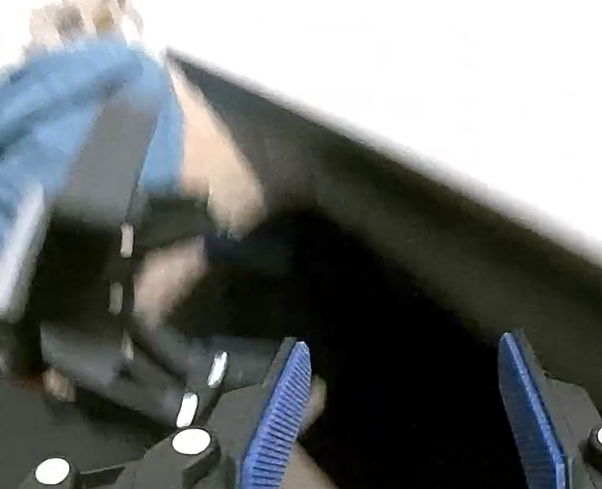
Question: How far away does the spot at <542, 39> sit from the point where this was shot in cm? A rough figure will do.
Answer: 16

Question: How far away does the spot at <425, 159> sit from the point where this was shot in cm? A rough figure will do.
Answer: 15

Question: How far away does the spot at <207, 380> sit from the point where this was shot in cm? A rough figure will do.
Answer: 22

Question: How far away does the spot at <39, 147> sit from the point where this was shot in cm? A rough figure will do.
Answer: 83

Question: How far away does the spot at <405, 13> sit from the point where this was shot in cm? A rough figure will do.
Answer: 21

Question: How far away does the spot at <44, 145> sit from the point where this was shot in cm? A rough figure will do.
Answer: 83

